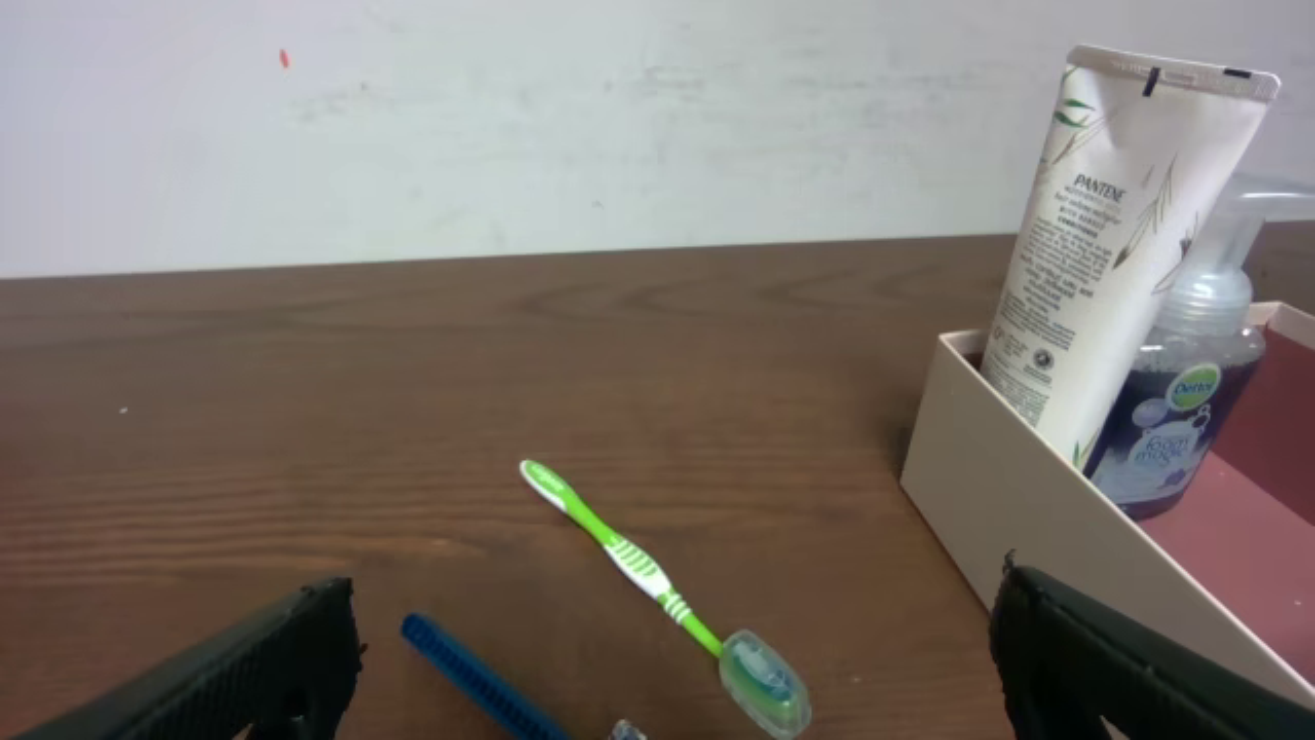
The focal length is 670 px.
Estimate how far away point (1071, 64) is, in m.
0.236
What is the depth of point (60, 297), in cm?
52.8
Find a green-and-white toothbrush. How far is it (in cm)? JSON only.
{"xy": [761, 679], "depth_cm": 23.6}
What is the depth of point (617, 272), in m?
0.570
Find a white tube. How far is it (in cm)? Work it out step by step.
Pixel: (1157, 116)
Edges: (1004, 395), (1179, 62)
Apparent size = √((1179 - 1004)² + (395 - 62)²) = 376 px
Actual size ≈ 12.3 cm
Depth = focal length · actual size / apparent size = 670 · 12.3 / 376 = 21.9 cm
